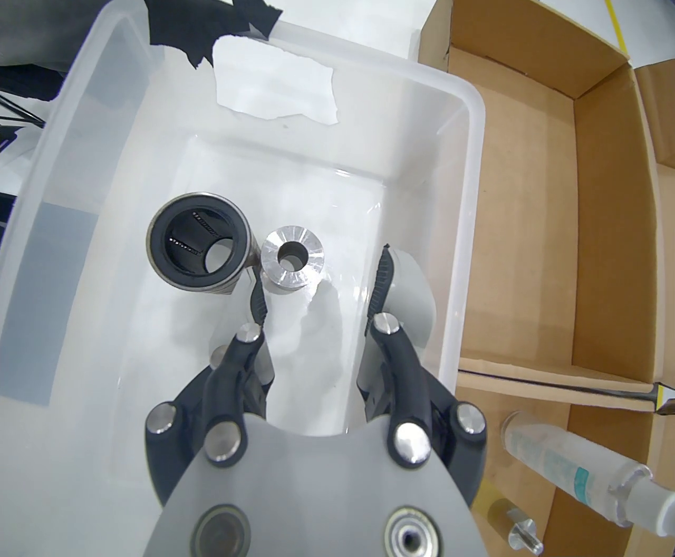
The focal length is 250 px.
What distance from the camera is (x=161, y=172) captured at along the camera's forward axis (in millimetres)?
193

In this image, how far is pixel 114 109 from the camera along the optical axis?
0.125 metres

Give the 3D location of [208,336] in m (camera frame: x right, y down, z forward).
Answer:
(-0.092, 0.051, 0.189)

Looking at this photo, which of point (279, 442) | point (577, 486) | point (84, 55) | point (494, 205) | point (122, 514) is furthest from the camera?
point (494, 205)

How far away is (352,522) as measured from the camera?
45 mm

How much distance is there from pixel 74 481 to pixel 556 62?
57.3 centimetres

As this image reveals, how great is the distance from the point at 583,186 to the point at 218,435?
14.94 inches

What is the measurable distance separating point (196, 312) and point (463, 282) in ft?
0.593

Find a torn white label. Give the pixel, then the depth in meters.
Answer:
[274, 90], 0.150 meters

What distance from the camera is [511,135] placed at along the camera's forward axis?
0.819ft

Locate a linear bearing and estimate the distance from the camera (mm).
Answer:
(199,249), 171 mm

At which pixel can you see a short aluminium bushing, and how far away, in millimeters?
(291, 257), 168 millimeters

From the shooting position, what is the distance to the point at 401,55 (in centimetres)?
24.5

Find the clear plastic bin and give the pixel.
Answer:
[466,157]

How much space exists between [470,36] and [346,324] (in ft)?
1.030

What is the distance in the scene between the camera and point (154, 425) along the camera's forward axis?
0.065 meters

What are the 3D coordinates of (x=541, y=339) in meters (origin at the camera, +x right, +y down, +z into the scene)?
(0.201, 0.068, 0.229)

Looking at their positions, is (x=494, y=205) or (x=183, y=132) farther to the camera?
(x=494, y=205)

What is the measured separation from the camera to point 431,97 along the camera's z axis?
135mm

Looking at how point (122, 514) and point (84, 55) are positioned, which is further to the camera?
point (122, 514)

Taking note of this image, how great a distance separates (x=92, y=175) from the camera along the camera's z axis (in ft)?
0.398
